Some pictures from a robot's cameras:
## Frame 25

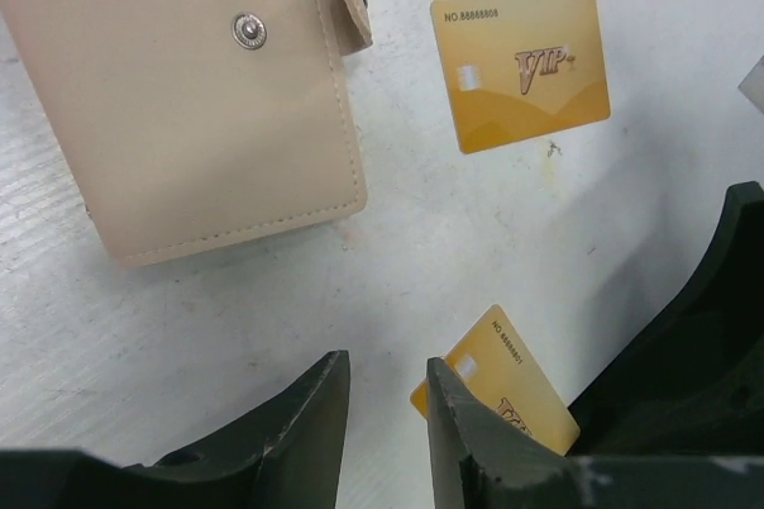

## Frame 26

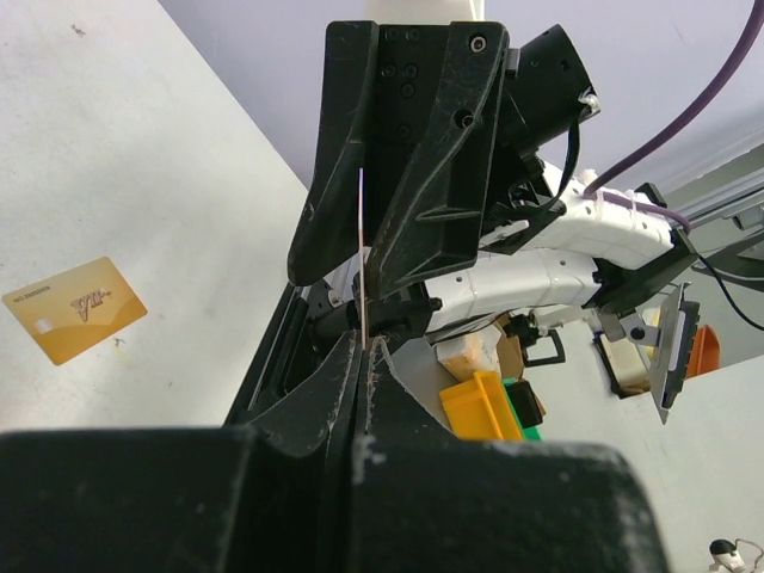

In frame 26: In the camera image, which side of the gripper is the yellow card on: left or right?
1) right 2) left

2) left

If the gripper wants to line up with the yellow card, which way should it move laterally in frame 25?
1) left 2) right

2) right

